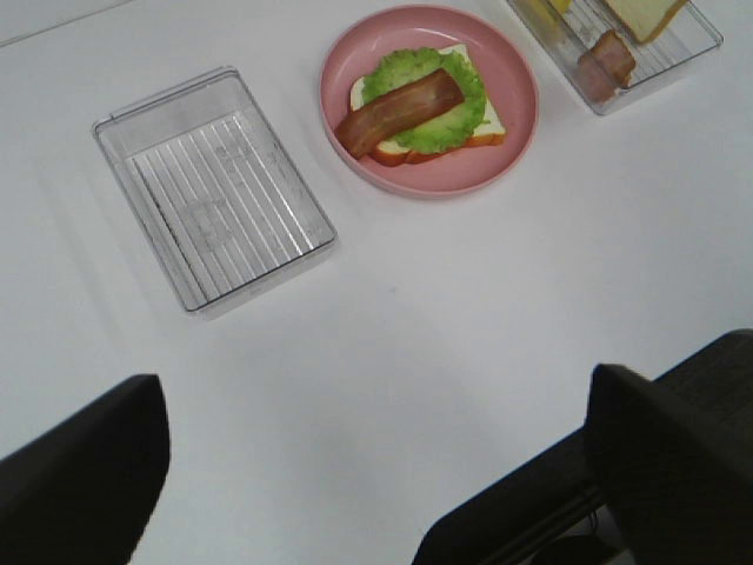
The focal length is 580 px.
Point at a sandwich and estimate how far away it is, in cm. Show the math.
Position in the image: (412, 75)
Edges: (341, 122), (484, 88)
Span in the image = √((484 − 341)² + (122 − 88)²) = 147 px
True span ≈ 13.8 cm
Distance = focal length × true span / span in the image = 580 × 13.8 / 147 = 54.4 cm
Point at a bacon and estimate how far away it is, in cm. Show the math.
Position in the image: (412, 105)
Edges: (341, 142), (454, 81)
Span in the image = √((454 − 341)² + (142 − 81)²) = 128 px
True span ≈ 12.1 cm
Distance = focal length × true span / span in the image = 580 × 12.1 / 128 = 54.8 cm
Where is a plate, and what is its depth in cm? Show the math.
Position in the image: (414, 26)
Edges: (320, 101), (537, 101)
Span in the image = 537 − 320 = 217 px
True span ≈ 20.4 cm
Distance = focal length × true span / span in the image = 580 × 20.4 / 217 = 54.5 cm
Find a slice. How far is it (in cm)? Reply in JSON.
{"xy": [644, 18], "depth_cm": 59.7}
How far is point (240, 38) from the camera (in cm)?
58.5
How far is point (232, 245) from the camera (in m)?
0.507
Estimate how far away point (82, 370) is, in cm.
46.0
